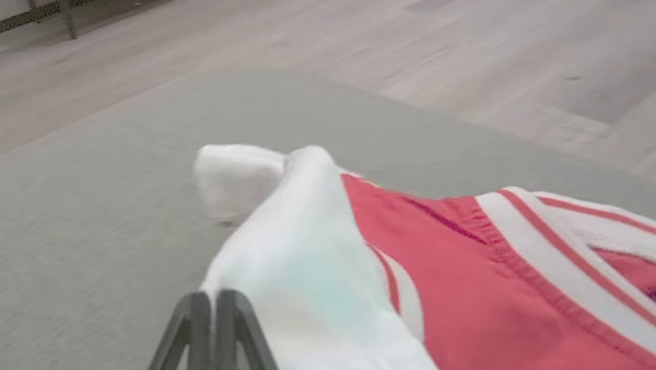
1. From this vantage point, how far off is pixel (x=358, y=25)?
167.2 cm
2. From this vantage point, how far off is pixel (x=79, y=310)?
26.3 cm
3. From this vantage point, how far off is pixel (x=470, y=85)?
131.6 cm
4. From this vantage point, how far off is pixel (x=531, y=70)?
137.1 cm
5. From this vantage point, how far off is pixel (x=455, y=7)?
174.5 cm
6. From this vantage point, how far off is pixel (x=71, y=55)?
164.7 cm
